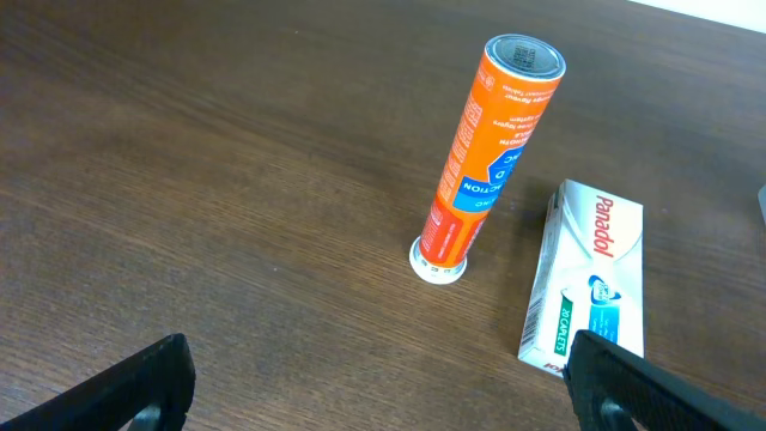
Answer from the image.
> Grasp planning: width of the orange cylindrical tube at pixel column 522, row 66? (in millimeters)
27
